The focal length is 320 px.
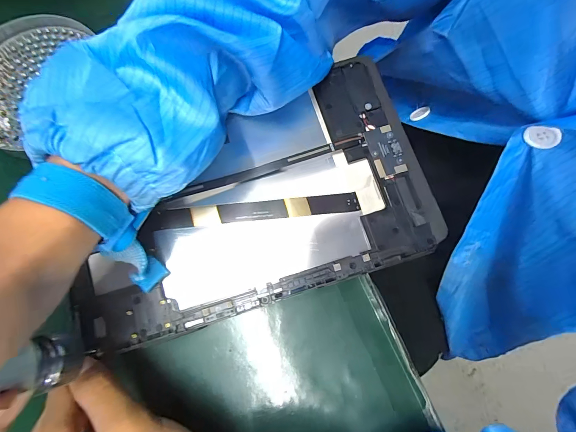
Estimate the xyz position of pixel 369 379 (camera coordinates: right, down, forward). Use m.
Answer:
(0.057, 0.113, 0.225)

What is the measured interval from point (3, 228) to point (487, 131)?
0.988 ft

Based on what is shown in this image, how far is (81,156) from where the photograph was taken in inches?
5.63

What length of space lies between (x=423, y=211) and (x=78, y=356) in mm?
225

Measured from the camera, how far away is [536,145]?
0.217 metres

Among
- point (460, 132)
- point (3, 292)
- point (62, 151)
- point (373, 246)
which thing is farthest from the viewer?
point (460, 132)

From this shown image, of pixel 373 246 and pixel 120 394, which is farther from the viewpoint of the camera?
pixel 373 246

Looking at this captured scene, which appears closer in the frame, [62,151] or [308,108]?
[62,151]

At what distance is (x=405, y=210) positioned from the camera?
0.223 meters

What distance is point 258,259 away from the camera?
0.219m

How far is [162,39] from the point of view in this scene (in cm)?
16.3

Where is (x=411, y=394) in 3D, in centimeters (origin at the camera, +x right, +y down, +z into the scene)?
(8.6, 12.3, 22.5)

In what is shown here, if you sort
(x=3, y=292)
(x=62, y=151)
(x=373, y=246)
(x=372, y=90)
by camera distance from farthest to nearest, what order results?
(x=372, y=90), (x=373, y=246), (x=62, y=151), (x=3, y=292)

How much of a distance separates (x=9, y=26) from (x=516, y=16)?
35.9 centimetres

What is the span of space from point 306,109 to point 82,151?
0.489 ft

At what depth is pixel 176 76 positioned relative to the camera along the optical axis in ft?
0.540

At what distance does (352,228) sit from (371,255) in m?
0.022

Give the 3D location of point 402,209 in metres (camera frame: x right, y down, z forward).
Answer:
(0.079, -0.005, 0.222)

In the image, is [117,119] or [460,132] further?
[460,132]

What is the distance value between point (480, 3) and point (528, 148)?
0.330 ft

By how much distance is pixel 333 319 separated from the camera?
235mm

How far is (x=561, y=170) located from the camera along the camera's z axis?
0.209 metres

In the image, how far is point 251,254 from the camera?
0.723ft
